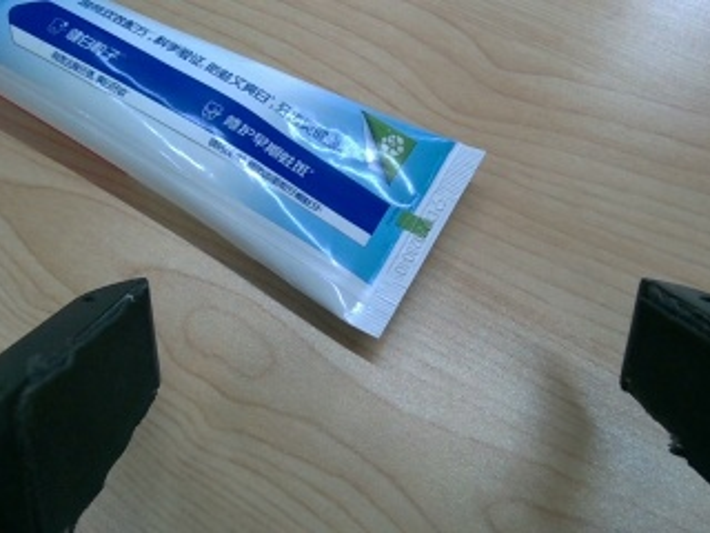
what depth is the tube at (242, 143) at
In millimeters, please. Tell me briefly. The range from the camera to the tube at (242, 143) is 117 millimeters.
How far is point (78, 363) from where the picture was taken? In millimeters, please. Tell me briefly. From where the picture was taken, point (78, 363) is about 65 millimeters away.
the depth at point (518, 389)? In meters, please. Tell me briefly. In this image, the depth of point (518, 389) is roughly 0.113 meters.
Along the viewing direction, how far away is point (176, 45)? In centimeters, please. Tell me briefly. Seen from the camera, point (176, 45) lies at a depth of 12.4 centimeters.
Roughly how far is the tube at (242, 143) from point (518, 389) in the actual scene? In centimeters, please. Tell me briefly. From the tube at (242, 143) to point (518, 389) it is 8.8 centimeters.
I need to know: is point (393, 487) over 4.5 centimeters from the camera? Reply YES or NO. YES
